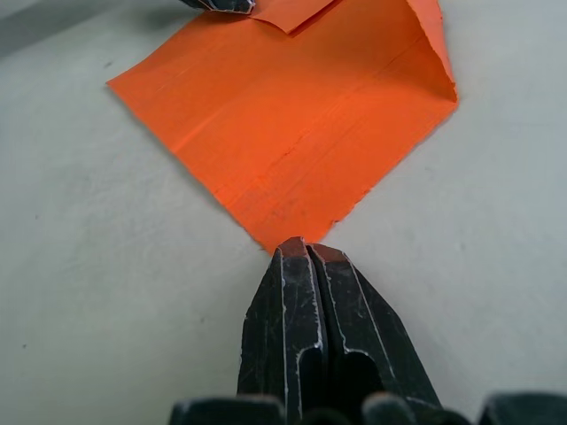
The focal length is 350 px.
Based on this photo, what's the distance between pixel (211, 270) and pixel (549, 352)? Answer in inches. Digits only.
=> 3.8
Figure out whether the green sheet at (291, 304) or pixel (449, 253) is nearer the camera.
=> Not in the image.
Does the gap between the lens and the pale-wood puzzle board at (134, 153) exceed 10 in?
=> Pale-wood puzzle board not found.
